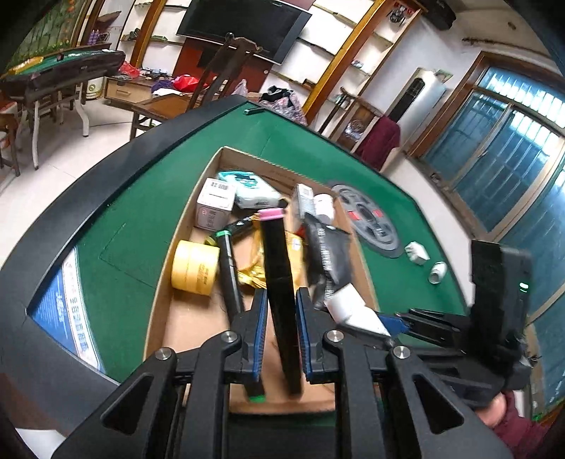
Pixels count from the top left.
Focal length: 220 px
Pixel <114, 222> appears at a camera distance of 17 centimeters.
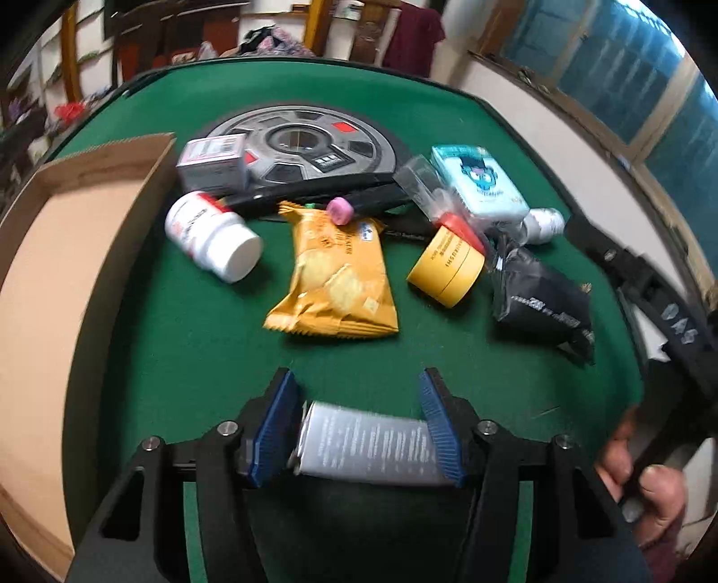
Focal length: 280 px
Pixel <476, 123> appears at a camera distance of 41 centimeters.
